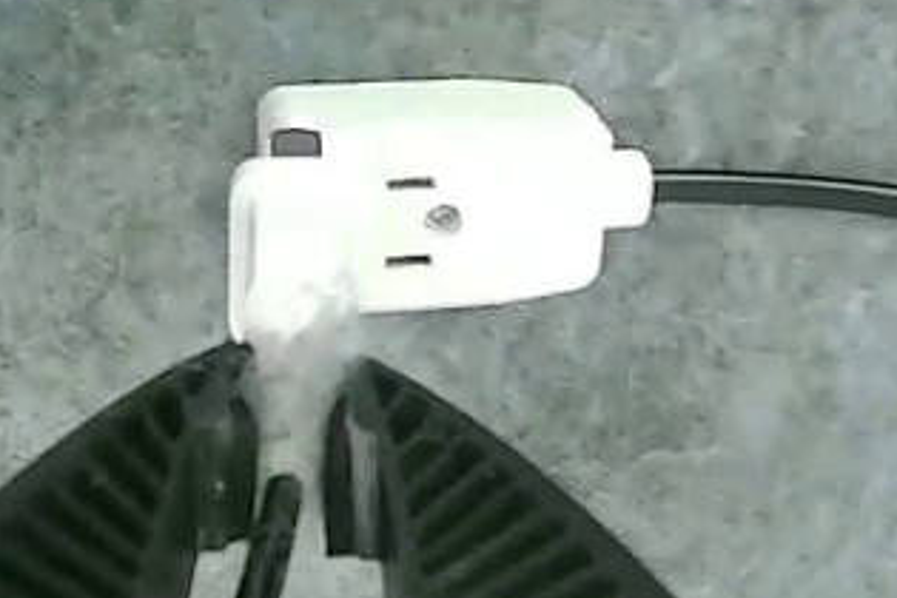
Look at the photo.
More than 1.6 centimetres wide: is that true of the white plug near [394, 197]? yep
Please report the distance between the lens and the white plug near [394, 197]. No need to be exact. 18 centimetres
